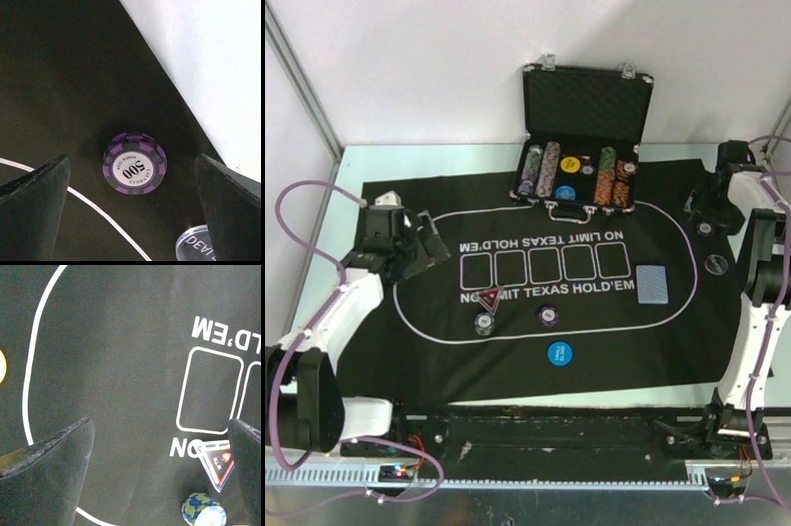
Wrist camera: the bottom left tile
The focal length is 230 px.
The side-to-side move that centers the gripper on the red triangular marker @ (219, 463) is 0.069 metres right.
